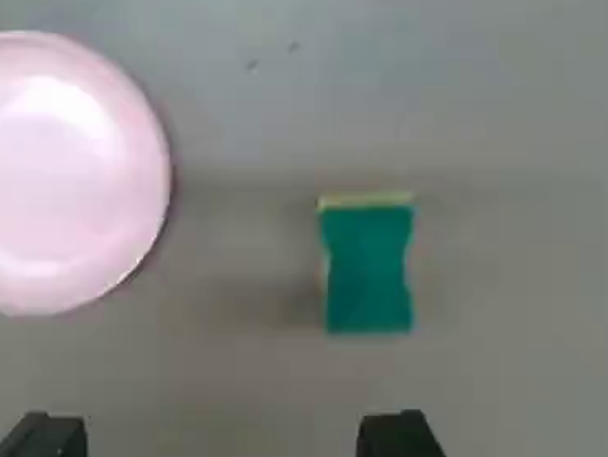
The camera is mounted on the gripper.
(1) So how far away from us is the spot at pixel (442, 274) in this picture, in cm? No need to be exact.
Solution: Looking through the camera, the spot at pixel (442, 274) is about 50 cm away.
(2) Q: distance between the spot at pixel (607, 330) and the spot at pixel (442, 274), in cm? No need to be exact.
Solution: The estimated distance from the spot at pixel (442, 274) to the spot at pixel (607, 330) is 14 cm.
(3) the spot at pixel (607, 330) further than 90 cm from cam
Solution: no
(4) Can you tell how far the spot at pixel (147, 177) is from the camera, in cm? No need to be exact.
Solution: The spot at pixel (147, 177) is at a depth of 45 cm.
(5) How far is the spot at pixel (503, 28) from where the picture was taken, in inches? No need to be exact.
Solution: The camera sees the spot at pixel (503, 28) at a depth of 18 in.
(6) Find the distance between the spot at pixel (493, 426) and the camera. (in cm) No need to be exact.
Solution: The estimated depth of the spot at pixel (493, 426) from the camera is 53 cm.
